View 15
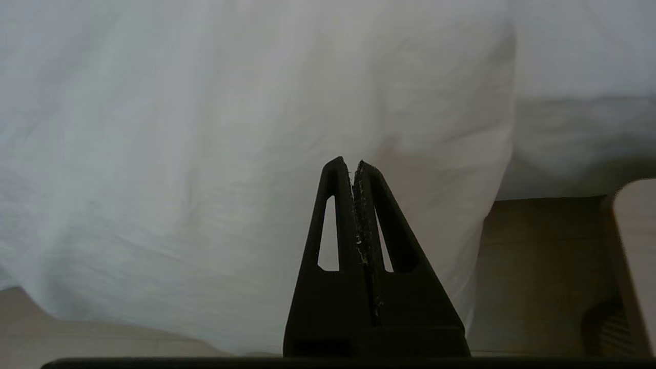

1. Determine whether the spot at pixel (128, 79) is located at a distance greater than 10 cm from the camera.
yes
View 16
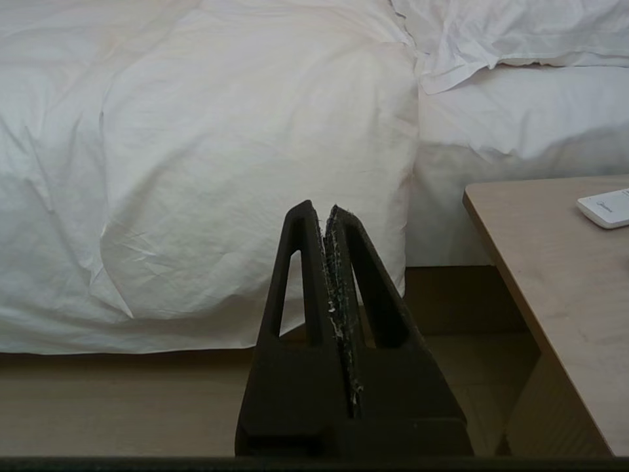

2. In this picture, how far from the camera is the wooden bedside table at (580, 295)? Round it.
42 cm, roughly.
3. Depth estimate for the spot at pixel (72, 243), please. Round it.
Roughly 61 cm.
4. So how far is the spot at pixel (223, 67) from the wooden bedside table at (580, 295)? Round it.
Straight line: 47 cm.
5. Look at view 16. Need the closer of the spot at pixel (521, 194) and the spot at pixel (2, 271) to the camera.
The spot at pixel (521, 194) is closer.
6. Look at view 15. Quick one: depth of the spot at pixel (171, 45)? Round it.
It's about 17 cm away.
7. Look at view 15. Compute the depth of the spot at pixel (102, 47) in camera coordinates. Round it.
I'd say 19 cm.
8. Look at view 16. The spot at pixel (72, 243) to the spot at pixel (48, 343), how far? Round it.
Approximately 21 cm.
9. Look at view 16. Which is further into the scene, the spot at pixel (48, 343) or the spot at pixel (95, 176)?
The more distant is the spot at pixel (48, 343).
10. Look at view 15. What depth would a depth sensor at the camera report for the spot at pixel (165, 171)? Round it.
I'd say 18 cm.
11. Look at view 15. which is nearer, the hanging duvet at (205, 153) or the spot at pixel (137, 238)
Looks like the hanging duvet at (205, 153).
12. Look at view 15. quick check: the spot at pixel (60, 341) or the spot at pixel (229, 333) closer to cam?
The closer one is the spot at pixel (229, 333).
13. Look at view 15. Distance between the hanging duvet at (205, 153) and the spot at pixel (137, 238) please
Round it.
That's roughly 8 cm.
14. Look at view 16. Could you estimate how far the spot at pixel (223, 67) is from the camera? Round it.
About 54 cm.
